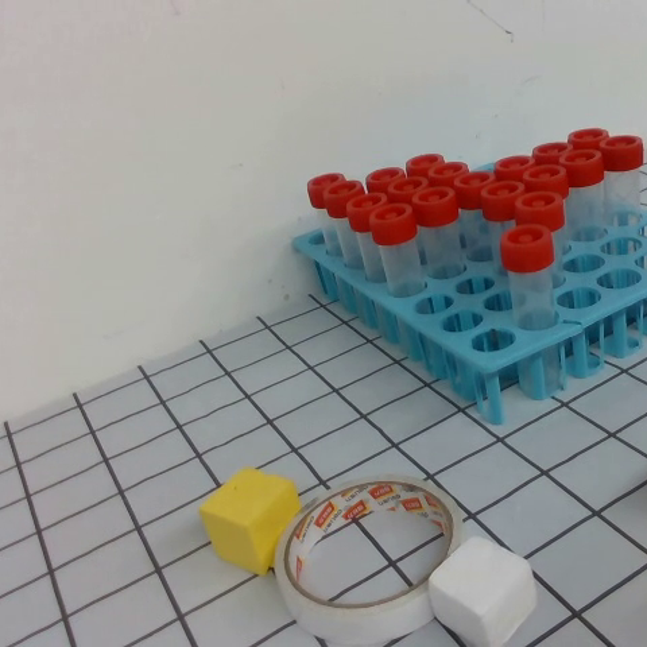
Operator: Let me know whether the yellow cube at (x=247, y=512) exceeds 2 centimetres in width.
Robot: Yes
